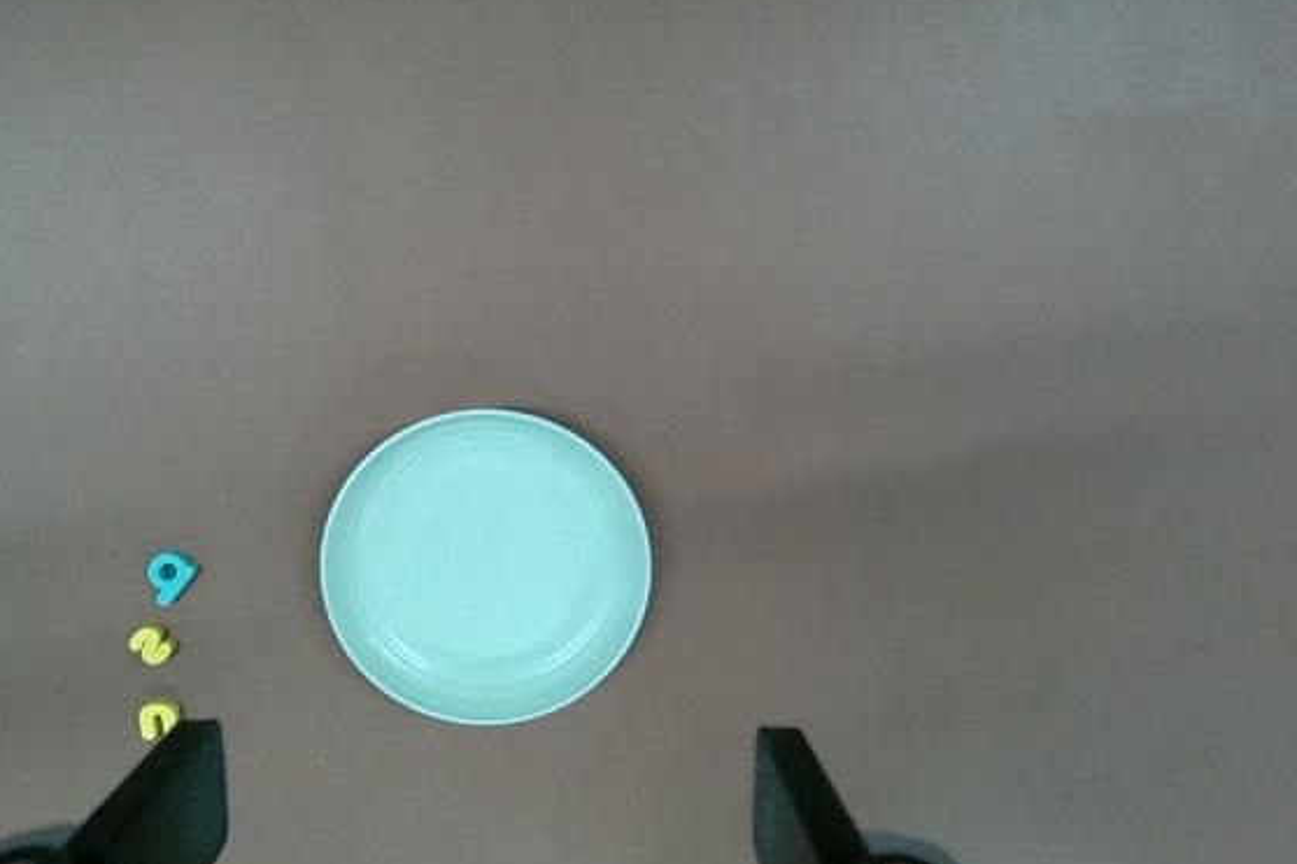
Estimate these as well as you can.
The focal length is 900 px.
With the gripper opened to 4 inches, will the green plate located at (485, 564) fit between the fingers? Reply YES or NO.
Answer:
NO
